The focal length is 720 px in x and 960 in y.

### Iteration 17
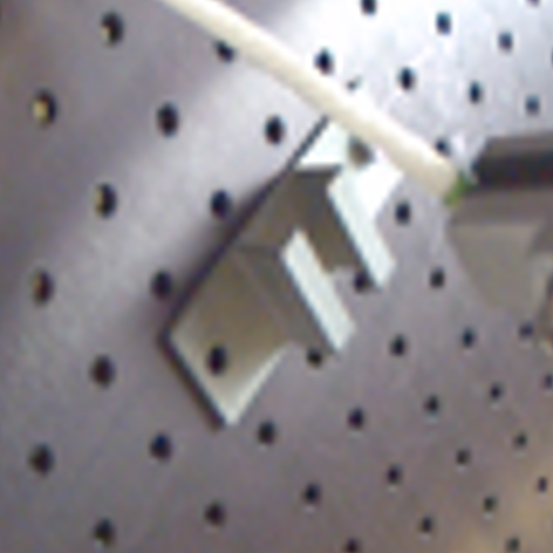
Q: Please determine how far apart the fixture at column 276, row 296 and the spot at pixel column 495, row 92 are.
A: Approx. 121 millimetres
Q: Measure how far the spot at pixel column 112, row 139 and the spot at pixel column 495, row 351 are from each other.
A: Approx. 166 millimetres
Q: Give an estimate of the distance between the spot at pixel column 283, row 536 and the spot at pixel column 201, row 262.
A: Approx. 74 millimetres
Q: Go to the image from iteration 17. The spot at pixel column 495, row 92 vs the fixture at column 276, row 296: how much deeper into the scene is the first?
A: Approx. 62 millimetres
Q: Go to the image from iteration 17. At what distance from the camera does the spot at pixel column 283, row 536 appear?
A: Approx. 231 millimetres

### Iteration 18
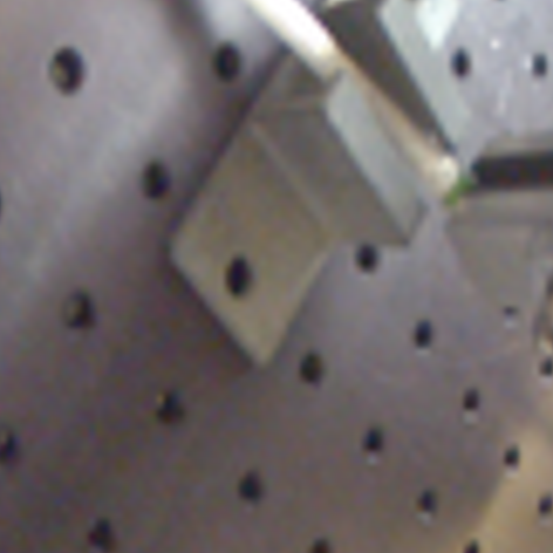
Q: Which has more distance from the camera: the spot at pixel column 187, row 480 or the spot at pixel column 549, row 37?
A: The spot at pixel column 549, row 37
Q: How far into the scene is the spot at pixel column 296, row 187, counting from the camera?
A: Approx. 157 millimetres
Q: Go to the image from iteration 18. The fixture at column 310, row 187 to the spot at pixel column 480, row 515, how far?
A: Approx. 101 millimetres
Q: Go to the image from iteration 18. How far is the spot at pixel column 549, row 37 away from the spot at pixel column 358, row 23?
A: Approx. 94 millimetres
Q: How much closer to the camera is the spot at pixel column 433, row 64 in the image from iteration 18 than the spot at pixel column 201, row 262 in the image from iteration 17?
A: 67 millimetres
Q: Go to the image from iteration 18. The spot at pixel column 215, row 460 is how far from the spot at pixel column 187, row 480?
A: Approx. 7 millimetres
